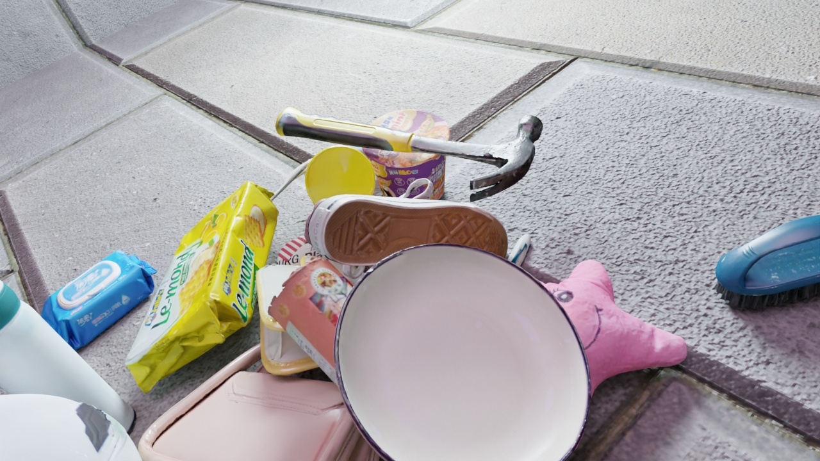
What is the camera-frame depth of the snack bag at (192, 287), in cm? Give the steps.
Opposite edges: (248, 181), (148, 391)
Physical span parallel to the image plane ≈ 27.7 cm
Apparent span = √((248 - 148)² + (391 - 181)²) = 233 px
Focal length ≈ 590 px
Distance from the camera = focal length · physical span / apparent span = 590 · 27.7 / 233 = 70.1 cm
